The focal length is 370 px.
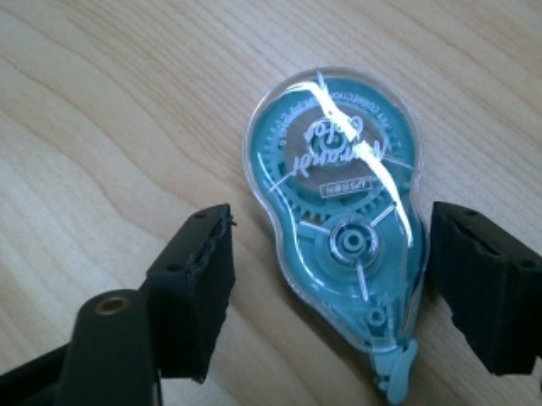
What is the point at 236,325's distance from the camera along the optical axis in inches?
4.20

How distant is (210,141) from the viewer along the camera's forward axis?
0.123 m

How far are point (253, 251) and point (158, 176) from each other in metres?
0.040

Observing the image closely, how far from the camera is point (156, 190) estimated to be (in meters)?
0.120

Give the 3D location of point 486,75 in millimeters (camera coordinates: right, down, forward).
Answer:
(73, -43, 119)

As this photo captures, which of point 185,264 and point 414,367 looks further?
point 414,367

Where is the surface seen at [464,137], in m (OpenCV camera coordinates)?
(0.063, -0.021, 0.114)

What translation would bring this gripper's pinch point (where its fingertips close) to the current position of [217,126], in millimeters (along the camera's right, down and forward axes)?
(-35, -32, 13)

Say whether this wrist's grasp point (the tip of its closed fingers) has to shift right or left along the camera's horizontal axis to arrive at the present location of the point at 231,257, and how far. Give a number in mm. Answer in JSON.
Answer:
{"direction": "left", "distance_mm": 28}

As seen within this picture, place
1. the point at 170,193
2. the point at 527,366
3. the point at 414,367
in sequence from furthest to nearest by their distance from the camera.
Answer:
the point at 170,193, the point at 414,367, the point at 527,366

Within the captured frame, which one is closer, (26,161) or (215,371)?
(215,371)

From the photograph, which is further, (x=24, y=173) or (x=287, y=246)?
(x=24, y=173)

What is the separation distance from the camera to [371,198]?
0.323 feet

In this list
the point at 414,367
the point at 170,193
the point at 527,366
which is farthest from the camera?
the point at 170,193

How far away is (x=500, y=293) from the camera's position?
0.207ft

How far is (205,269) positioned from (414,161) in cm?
6.4

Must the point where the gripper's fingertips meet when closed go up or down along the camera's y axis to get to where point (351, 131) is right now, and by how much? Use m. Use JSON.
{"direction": "up", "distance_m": 0.027}

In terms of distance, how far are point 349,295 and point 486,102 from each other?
8.0 centimetres

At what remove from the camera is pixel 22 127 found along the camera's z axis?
0.433 feet

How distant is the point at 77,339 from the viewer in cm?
5.7

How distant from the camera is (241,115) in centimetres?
12.4

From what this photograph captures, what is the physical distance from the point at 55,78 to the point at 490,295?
15.0cm

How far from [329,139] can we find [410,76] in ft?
0.146

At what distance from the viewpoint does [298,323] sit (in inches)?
4.12

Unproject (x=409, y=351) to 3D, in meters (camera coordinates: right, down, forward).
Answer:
(0.030, 0.033, 0.078)

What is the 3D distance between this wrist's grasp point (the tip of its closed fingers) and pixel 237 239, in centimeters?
2.8

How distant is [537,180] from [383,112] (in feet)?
0.180
